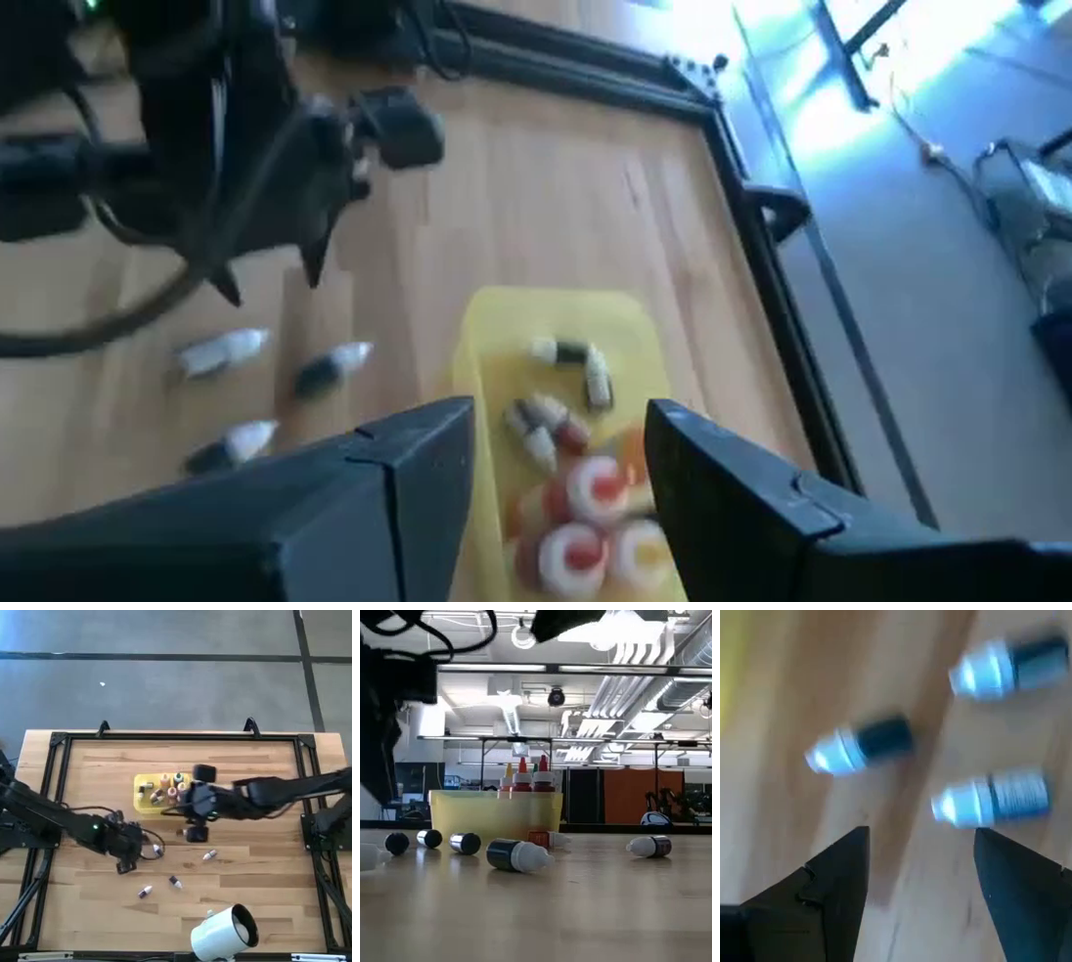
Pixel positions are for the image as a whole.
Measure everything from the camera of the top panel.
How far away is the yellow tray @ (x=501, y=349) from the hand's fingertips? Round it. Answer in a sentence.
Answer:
Measured at the fingertips, my distance to the yellow tray @ (x=501, y=349) is 30 centimeters.
